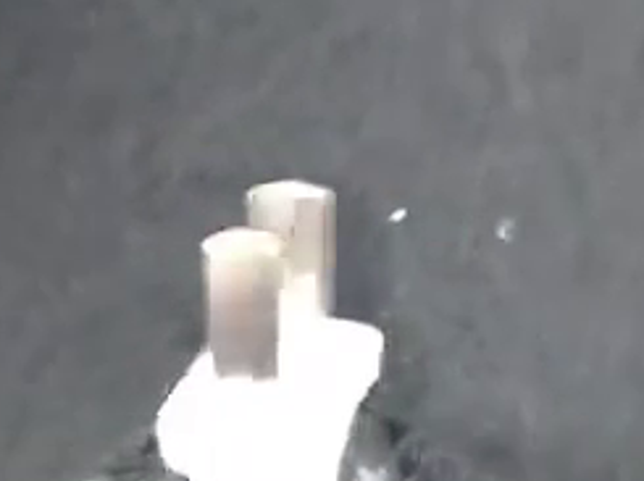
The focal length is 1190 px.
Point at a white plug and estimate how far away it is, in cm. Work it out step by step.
Pixel: (258, 421)
Edges: (159, 441), (341, 468)
Span in the image = sqrt((341 - 159)**2 + (468 - 441)**2) = 184 px
True span ~ 1.7 cm
Distance = focal length * true span / span in the image = 1190 * 1.7 / 184 = 11.0 cm
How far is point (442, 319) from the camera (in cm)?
11.4
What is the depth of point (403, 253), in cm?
11.2
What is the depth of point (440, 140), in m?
0.109
